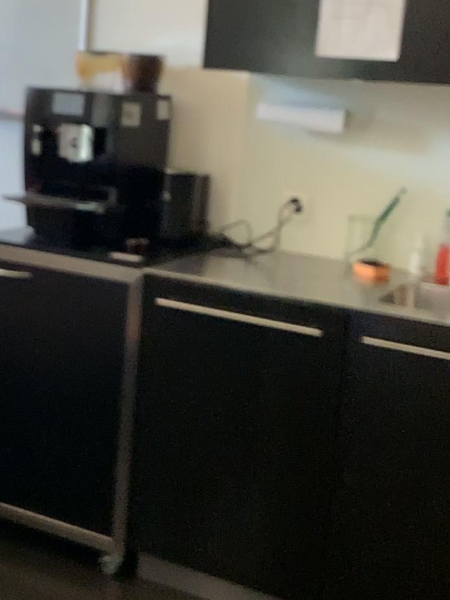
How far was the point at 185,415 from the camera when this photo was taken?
8.94 feet

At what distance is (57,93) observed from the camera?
306 cm

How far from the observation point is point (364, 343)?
97.7 inches

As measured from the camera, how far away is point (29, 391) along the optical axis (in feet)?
9.68

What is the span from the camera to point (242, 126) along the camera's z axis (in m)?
3.19

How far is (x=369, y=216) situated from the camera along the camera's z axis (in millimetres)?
3062

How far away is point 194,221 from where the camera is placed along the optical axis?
324cm

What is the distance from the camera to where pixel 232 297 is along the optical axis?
2617 mm

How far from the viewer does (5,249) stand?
2929mm
